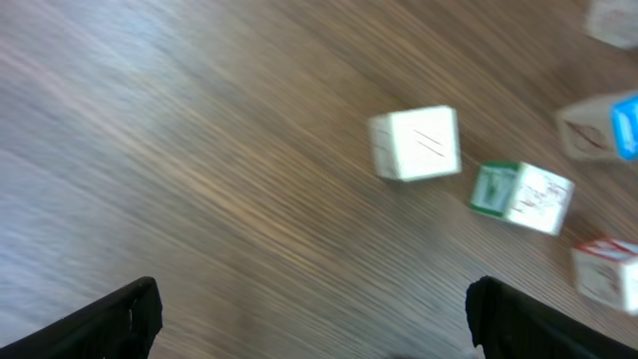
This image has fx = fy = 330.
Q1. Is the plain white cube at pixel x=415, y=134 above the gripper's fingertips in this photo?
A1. yes

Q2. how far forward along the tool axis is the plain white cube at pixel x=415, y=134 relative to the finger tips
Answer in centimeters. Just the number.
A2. 7.0

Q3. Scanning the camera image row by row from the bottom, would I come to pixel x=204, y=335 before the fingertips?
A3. yes

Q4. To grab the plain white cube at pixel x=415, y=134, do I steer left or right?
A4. right

